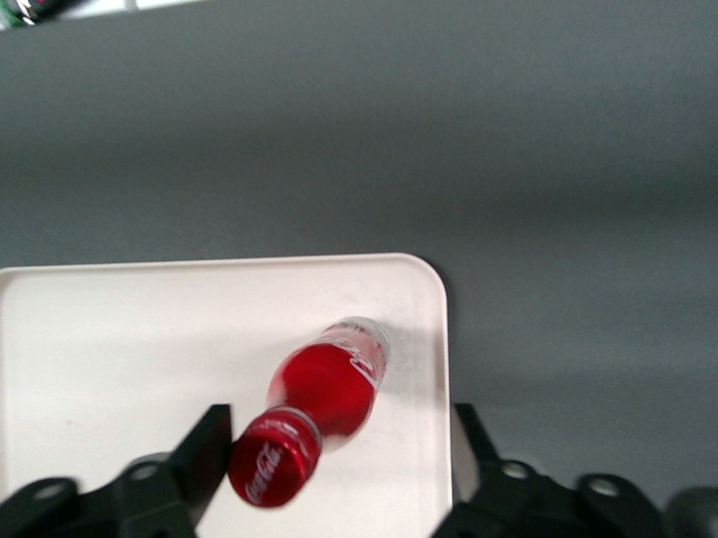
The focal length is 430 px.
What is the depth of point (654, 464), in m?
0.30
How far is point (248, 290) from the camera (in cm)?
33.2
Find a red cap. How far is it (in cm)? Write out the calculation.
Position in the image: (275, 454)
Endpoints: (245, 433), (305, 482)
Size in the image = √((305 − 245)² + (482 − 433)²) = 77 px
Physical size ≈ 2.5 cm
Depth = focal length × physical size / size in the image = 430 × 2.5 / 77 = 14.0 cm
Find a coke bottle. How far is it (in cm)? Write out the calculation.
Position in the image: (325, 386)
Endpoints: (274, 376), (342, 443)
Size in the image = √((342 − 274)² + (443 − 376)²) = 95 px
Physical size ≈ 4.3 cm
Depth = focal length × physical size / size in the image = 430 × 4.3 / 95 = 19.5 cm
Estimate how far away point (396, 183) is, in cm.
32.0
